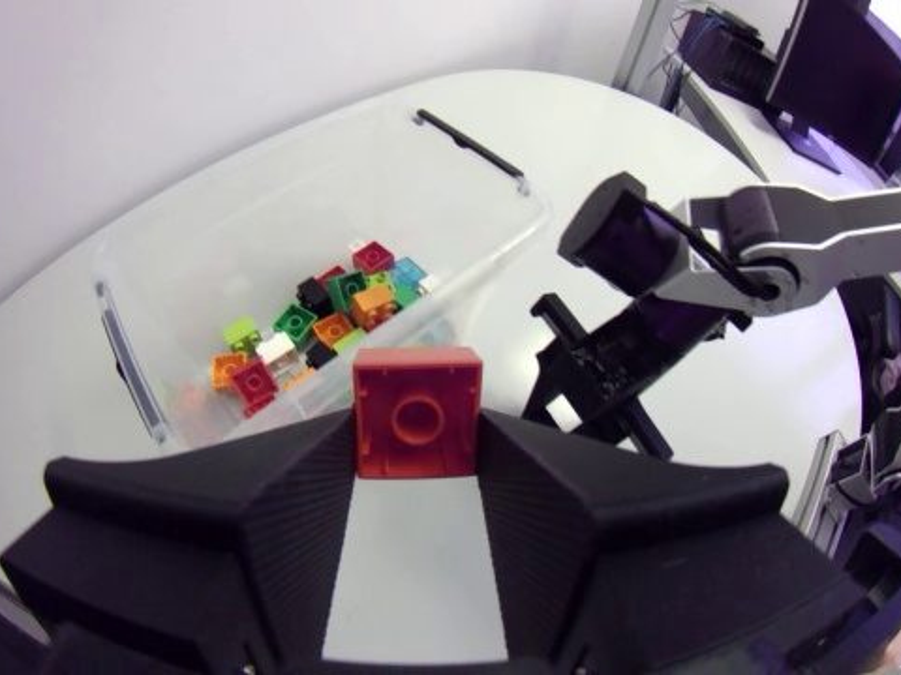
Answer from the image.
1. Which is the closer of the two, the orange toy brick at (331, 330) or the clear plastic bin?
The clear plastic bin is nearer the lens.
